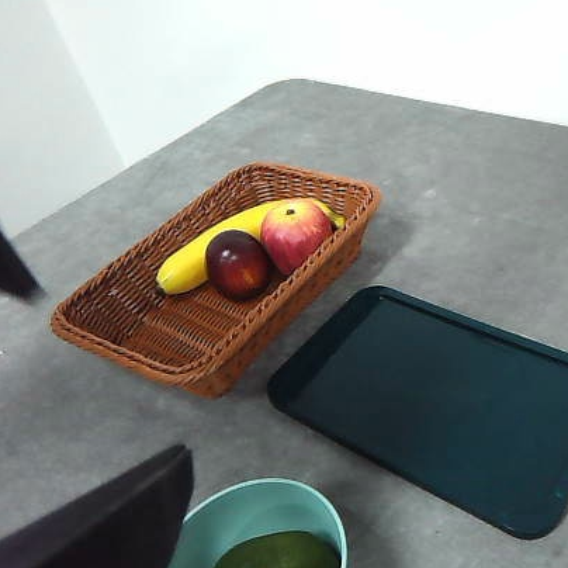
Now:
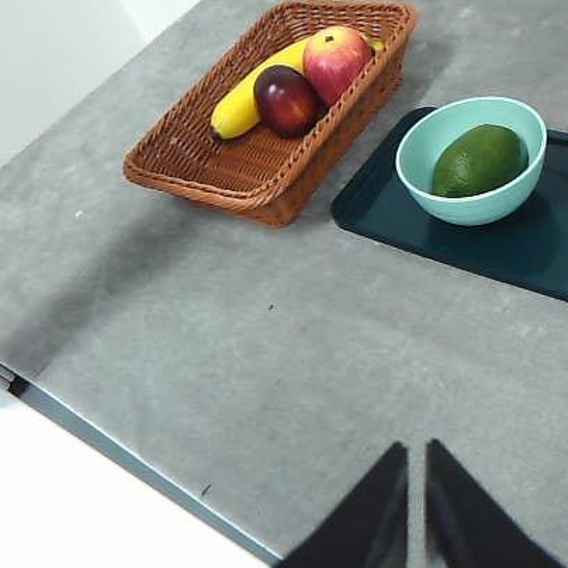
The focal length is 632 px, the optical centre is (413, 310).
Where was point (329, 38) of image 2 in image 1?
[290, 211]
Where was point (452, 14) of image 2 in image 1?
[417, 193]
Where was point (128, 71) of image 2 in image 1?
[87, 202]
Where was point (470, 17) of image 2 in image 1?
[433, 199]
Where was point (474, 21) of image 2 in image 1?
[437, 204]
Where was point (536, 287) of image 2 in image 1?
[473, 510]
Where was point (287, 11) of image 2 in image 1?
[255, 173]
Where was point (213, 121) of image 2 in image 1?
[158, 276]
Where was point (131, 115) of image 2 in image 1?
[79, 250]
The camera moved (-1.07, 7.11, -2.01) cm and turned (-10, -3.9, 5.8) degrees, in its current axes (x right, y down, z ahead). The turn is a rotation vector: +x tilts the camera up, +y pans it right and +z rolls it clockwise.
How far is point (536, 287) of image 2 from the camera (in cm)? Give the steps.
Match in image 1: (473, 510)
Lens distortion: small
Without the rotation = (473, 510) rotated by (10, 3.9, -5.8) degrees = (528, 386)
Parallax in y = 386 − 287 = 99 px
Pixels from centre = 386 − 310 = 76 px
Depth = (focal length × move down − pixels from centre × move ahead) ÷ parallax = (632 × 7.11 − 76 × (-2.01)) ÷ 99 = (4493.52 − (-152.76)) ÷ 99 = 4646.28 ÷ 99 = 46.9 cm
